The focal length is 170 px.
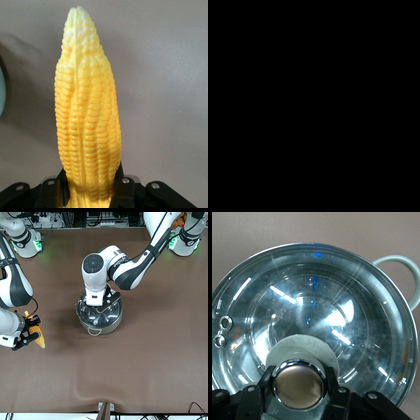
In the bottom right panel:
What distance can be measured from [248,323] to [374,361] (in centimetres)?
16.0

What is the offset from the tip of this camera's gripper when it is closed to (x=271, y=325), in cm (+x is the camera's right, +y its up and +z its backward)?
(-4.3, 5.2, -5.0)

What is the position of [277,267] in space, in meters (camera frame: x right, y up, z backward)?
(-0.041, 0.052, -0.179)

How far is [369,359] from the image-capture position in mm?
205

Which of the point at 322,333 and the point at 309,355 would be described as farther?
the point at 322,333

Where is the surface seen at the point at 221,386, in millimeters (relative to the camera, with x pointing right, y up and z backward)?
(-111, -83, -192)

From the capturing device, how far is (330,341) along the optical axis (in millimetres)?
216

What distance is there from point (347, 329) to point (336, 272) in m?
0.072

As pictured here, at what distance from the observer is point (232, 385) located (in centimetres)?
19.8

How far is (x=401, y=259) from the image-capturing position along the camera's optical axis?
17.8 centimetres

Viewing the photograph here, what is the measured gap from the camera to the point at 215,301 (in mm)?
177

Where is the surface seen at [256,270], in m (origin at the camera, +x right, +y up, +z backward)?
(-0.063, 0.048, -0.176)

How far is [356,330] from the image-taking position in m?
0.210

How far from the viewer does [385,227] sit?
287 mm

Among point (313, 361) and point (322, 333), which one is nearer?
point (313, 361)

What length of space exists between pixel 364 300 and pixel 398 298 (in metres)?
0.036

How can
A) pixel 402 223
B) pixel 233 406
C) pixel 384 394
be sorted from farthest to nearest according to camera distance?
pixel 402 223, pixel 384 394, pixel 233 406

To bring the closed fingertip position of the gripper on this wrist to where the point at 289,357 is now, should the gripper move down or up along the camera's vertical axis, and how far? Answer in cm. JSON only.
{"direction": "up", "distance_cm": 2.9}

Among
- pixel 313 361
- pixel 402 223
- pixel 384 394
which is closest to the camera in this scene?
pixel 313 361

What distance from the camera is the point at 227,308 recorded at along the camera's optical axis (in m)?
0.186

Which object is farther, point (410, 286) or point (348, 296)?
point (410, 286)

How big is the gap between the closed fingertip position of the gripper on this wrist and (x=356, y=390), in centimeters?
8.3

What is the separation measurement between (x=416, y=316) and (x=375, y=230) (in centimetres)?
17.0

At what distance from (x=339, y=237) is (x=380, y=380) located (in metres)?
0.232

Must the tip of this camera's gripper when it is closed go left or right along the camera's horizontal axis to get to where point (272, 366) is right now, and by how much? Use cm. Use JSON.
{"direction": "left", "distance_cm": 2.6}

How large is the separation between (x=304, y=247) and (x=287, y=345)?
95mm

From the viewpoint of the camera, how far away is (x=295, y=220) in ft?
0.937
